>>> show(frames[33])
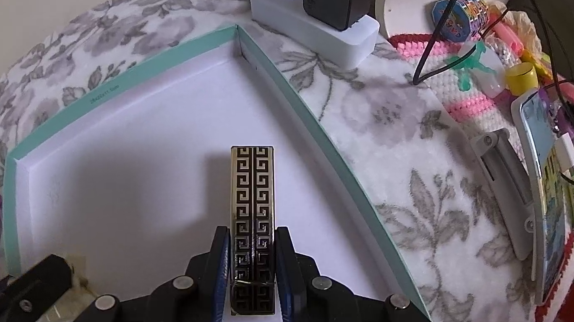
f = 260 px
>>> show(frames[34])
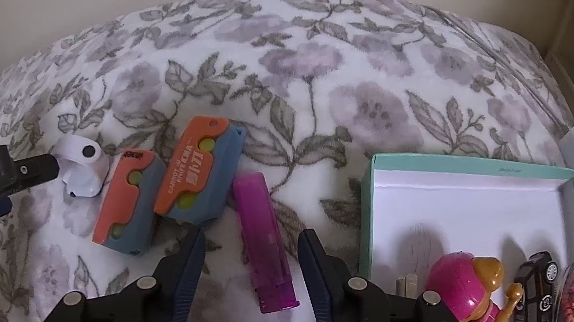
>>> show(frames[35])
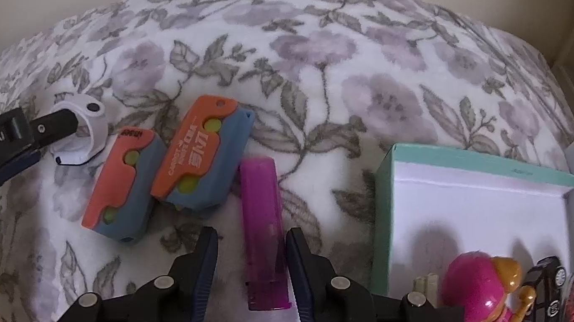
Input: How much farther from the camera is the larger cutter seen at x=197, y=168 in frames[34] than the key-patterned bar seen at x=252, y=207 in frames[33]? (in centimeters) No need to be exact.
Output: 3 centimeters
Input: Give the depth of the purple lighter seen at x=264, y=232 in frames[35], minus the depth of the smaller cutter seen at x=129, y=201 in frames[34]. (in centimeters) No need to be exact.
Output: -3 centimeters
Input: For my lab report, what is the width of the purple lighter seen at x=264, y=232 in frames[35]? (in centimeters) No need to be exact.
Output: About 2 centimeters
